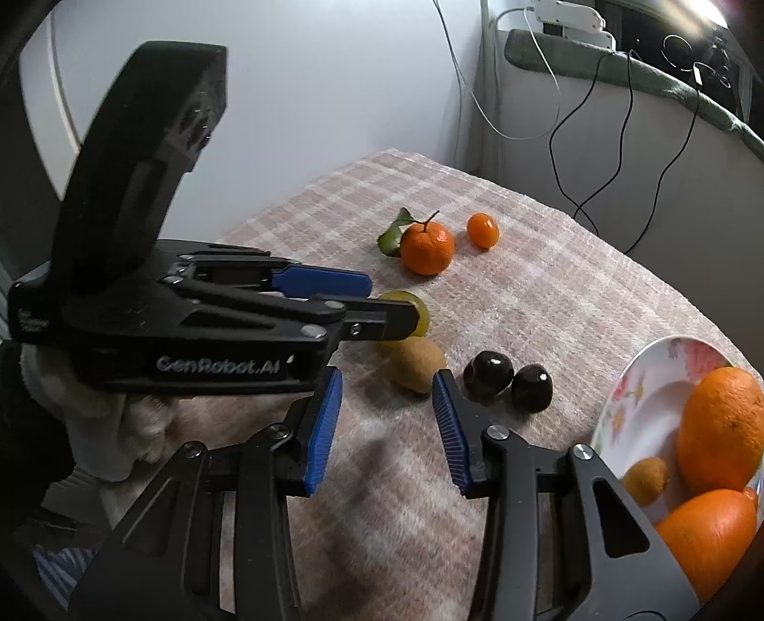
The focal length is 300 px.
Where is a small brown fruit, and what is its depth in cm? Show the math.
Pixel: (415, 361)
Edges: (404, 387), (428, 339)
Span in pixels = √((428 − 404)² + (387 − 339)²) = 54 px
Real span ≈ 2.7 cm
Distance from the camera = focal length × real span / span in pixels = 300 × 2.7 / 54 = 15.0 cm
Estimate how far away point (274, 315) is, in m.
0.093
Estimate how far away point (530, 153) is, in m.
0.453
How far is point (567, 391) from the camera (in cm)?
13.7
